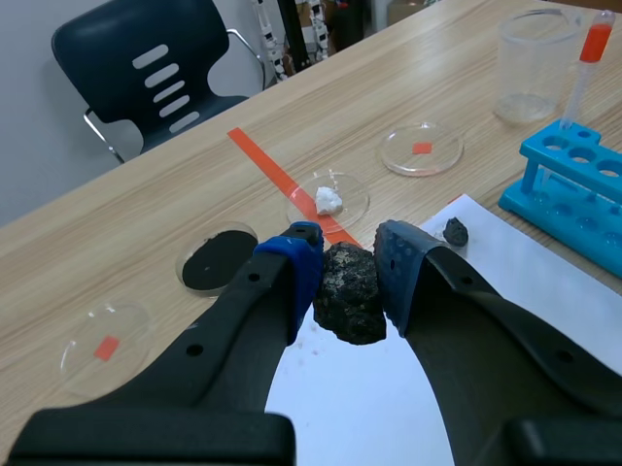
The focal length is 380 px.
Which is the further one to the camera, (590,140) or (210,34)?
(210,34)

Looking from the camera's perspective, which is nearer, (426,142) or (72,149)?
(426,142)

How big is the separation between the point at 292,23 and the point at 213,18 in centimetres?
85.6

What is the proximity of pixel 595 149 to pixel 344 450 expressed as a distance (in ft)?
0.93

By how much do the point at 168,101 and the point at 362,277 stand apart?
3.854 feet

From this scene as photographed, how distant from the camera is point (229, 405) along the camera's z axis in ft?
0.26

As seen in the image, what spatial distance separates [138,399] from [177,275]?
1.125 ft

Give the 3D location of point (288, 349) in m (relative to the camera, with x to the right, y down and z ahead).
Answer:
(-0.021, 0.089, 0.311)

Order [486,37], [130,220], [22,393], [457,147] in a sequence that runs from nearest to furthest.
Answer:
[22,393], [457,147], [130,220], [486,37]

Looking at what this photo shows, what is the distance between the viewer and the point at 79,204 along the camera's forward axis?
51.5cm

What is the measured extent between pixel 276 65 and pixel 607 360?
6.337 ft

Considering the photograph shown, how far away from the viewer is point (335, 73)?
600 millimetres

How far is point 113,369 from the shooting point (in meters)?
0.33

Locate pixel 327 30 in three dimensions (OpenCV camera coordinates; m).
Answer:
(0.068, -1.149, 2.079)

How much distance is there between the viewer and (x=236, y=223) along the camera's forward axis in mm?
424

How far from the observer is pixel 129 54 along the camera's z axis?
3.229 ft

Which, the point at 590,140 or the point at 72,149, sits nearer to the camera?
the point at 590,140

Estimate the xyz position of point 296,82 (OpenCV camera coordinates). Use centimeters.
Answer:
(-2.8, -25.4, 61.1)

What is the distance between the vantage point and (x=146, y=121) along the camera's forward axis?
111.6 cm

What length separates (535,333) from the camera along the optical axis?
0.255 feet

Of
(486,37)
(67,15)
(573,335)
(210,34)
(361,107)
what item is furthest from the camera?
(210,34)

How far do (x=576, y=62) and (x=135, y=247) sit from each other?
583 millimetres

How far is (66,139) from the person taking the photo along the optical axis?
0.99 m
